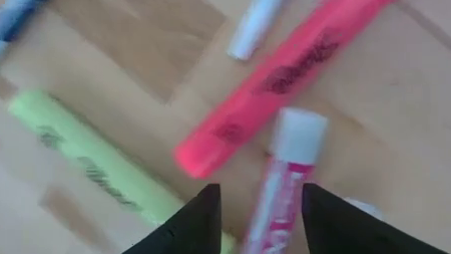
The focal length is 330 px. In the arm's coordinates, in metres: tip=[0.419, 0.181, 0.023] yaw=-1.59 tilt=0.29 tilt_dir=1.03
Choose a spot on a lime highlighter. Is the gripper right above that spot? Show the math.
Lime highlighter: at (94, 169)
Spot straight below the gripper: (268, 177)
Gap right in the image ~ -0.075 m
Gap up in the image ~ -0.002 m
Image right, in the arm's axes = (cos(yaw), sin(yaw)) = (cos(-1.59), sin(-1.59)) = (-0.019, -1.000)
Image up, in the arm's axes = (-sin(yaw), cos(yaw)) = (1.000, -0.019)
Move = gap right * image right + gap up * image up = -0.075 * (-0.019, -1.000) + (-0.002) * (1.000, -0.019) = (-0.001, 0.075) m
Goal = tip + move = (0.419, 0.181) + (-0.001, 0.075) = (0.418, 0.256) m
Distance to move = sqrt((-0.001)**2 + 0.075**2) = 0.075 m
Lined up (within 0.02 m)? 0.075 >= 0.02, so no
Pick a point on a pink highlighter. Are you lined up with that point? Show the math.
Pink highlighter: at (299, 56)
Spot straight below the gripper: (268, 177)
Gap right in the image ~ 0.009 m
Gap up in the image ~ 0.045 m
Image right, in the arm's axes = (cos(yaw), sin(yaw)) = (cos(-1.59), sin(-1.59)) = (-0.019, -1.000)
Image up, in the arm's axes = (-sin(yaw), cos(yaw)) = (1.000, -0.019)
Move = gap right * image right + gap up * image up = 0.009 * (-0.019, -1.000) + 0.045 * (1.000, -0.019) = (0.045, -0.010) m
Goal = tip + move = (0.419, 0.181) + (0.045, -0.010) = (0.464, 0.171) m
Distance to move = sqrt(0.045**2 + (-0.010)**2) = 0.046 m
Lined up (within 0.02 m)? 0.046 >= 0.02, so no
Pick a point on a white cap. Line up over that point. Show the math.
White cap: at (299, 137)
Spot straight below the gripper: (268, 177)
Gap right in the image ~ 0.011 m
Gap up in the image ~ 0.016 m
Image right, in the arm's axes = (cos(yaw), sin(yaw)) = (cos(-1.59), sin(-1.59)) = (-0.019, -1.000)
Image up, in the arm's axes = (-sin(yaw), cos(yaw)) = (1.000, -0.019)
Move = gap right * image right + gap up * image up = 0.011 * (-0.019, -1.000) + 0.016 * (1.000, -0.019) = (0.016, -0.011) m
Goal = tip + move = (0.419, 0.181) + (0.016, -0.011) = (0.435, 0.170) m
Distance to move = sqrt(0.016**2 + (-0.011)**2) = 0.019 m
Lined up before the move (within 0.02 m)? 0.019 < 0.02, so yes
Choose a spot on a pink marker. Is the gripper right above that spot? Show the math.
Pink marker: at (272, 232)
Spot straight below the gripper: (268, 177)
Gap right in the image ~ 0.001 m
Gap up in the image ~ -0.023 m
Image right, in the arm's axes = (cos(yaw), sin(yaw)) = (cos(-1.59), sin(-1.59)) = (-0.019, -1.000)
Image up, in the arm's axes = (-sin(yaw), cos(yaw)) = (1.000, -0.019)
Move = gap right * image right + gap up * image up = 0.001 * (-0.019, -1.000) + (-0.023) * (1.000, -0.019) = (-0.023, -0.001) m
Goal = tip + move = (0.419, 0.181) + (-0.023, -0.001) = (0.396, 0.180) m
Distance to move = sqrt((-0.023)**2 + (-0.001)**2) = 0.023 m
Lined up (within 0.02 m)? 0.023 >= 0.02, so no
